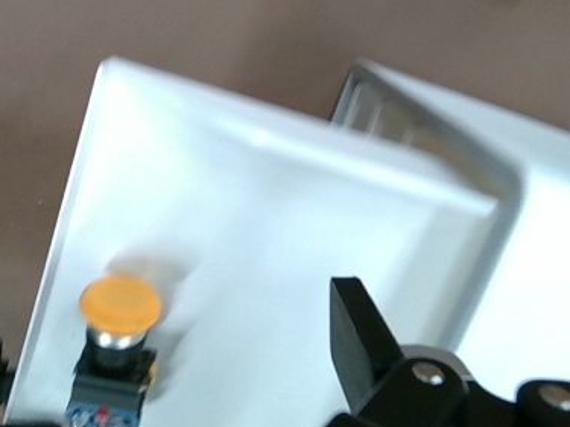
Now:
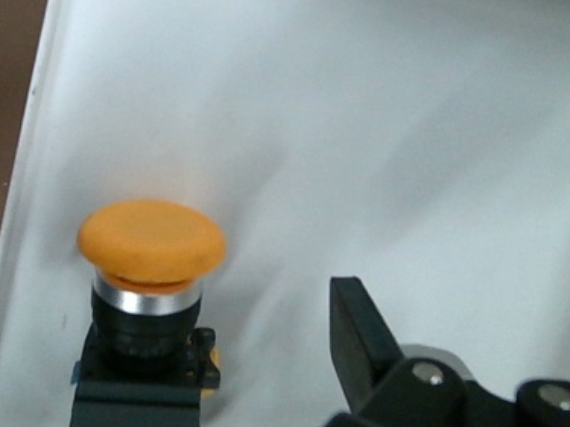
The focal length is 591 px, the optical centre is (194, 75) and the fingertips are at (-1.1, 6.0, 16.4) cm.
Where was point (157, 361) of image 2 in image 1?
[118, 369]
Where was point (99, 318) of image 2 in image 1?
[89, 343]
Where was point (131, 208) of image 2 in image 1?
[110, 285]
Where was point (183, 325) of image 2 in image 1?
[133, 352]
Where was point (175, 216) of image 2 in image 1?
[134, 292]
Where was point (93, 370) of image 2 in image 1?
[84, 369]
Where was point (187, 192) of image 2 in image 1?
[145, 274]
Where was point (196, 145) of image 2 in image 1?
[152, 251]
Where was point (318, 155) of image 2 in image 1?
[222, 262]
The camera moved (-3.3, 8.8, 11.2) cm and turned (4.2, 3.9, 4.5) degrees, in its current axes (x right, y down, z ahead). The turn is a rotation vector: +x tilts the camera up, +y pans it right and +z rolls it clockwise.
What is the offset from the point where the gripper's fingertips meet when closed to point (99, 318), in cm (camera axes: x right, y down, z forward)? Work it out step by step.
Match in image 1: (89, 343)
Lens distortion: small
Corrected for the turn = (89, 343) rotated by (-4.2, -3.9, -4.5) degrees = (66, 411)
Disparity in y = 411 - 318 = 93 px
Pixels from centre = 411 - 75 = 336 px
Depth = (focal length * move down - pixels from centre * move ahead) / disparity = (591 * 8.8 - 336 * 11.2) / 93 = (5200.8 - 3763.2) / 93 = 1437.6 / 93 = 15.5 cm
Right of the camera = (x - centre x) * depth / focal length = (99 - 194) * 15.5 / 591 = -2.5 cm
Down from the camera = (y - centre y) * depth / focal length = (318 - 75) * 15.5 / 591 = 6.4 cm
From the fingertips = (right, down, depth) - fingertips = (-2.5, 6.4, 15.5) - (-1.1, 6.0, 16.4) = (-1.4, 0.4, -0.9) cm
Would the fingertips close on that exact spot? yes
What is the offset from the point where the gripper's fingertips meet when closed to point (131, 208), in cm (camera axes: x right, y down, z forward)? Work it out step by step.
Match in image 1: (110, 285)
Lens distortion: small
Corrected for the turn = (110, 285) rotated by (-4.2, -3.9, -4.5) degrees = (85, 346)
Disparity in y = 346 - 208 = 138 px
Pixels from centre = 346 - 75 = 271 px
Depth = (focal length * move down - pixels from centre * move ahead) / disparity = (591 * 8.8 - 271 * 11.2) / 138 = (5200.8 - 3035.2) / 138 = 2165.6 / 138 = 15.7 cm
Right of the camera = (x - centre x) * depth / focal length = (131 - 194) * 15.7 / 591 = -1.7 cm
Down from the camera = (y - centre y) * depth / focal length = (208 - 75) * 15.7 / 591 = 3.5 cm
From the fingertips = (right, down, depth) - fingertips = (-1.7, 3.5, 15.7) - (-1.1, 6.0, 16.4) = (-0.6, -2.5, -0.7) cm
Would the fingertips close on that exact spot? no
